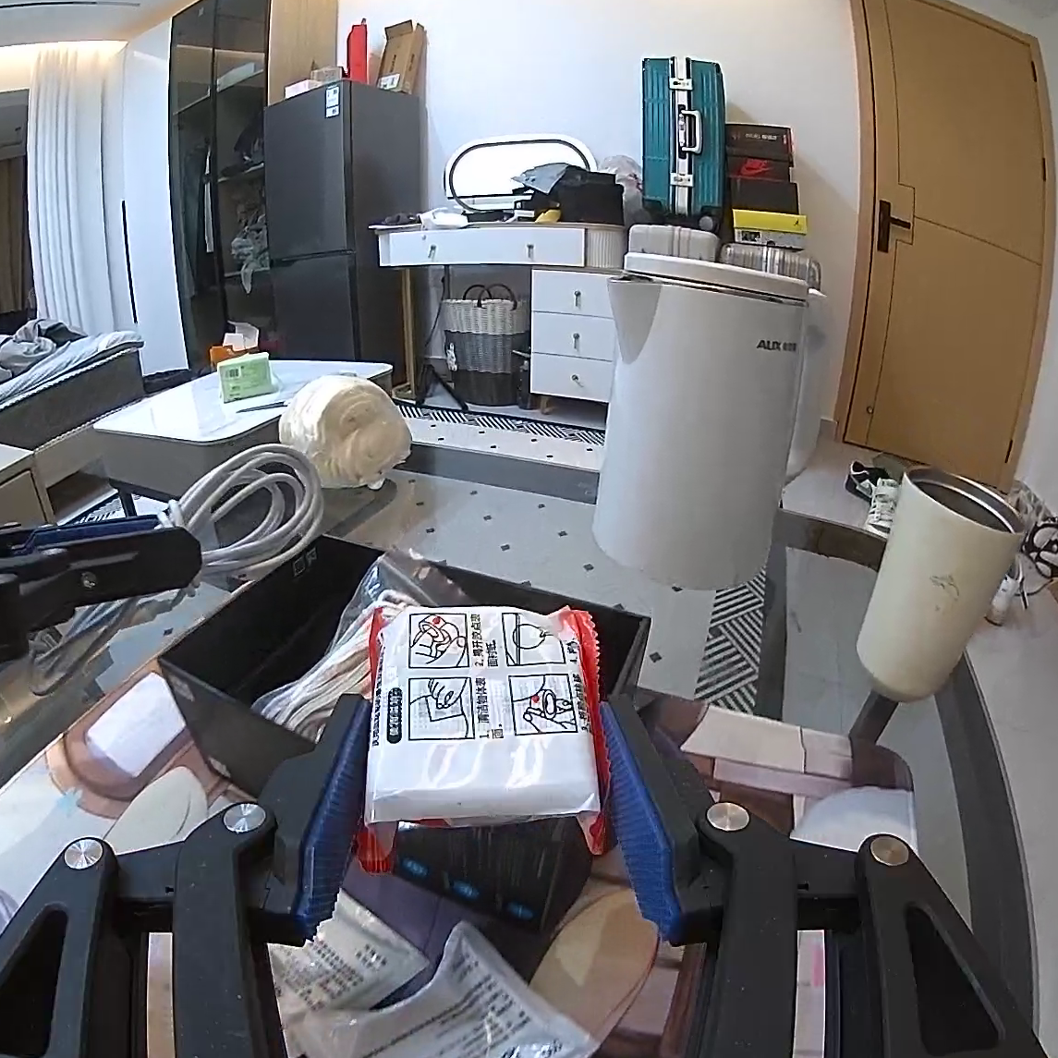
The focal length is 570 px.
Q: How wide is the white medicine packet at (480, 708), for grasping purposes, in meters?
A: 0.04 m
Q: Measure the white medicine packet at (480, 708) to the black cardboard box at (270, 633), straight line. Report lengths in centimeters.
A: 19 cm
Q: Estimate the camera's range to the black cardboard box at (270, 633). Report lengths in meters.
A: 0.27 m
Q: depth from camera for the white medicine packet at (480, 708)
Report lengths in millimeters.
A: 107 mm
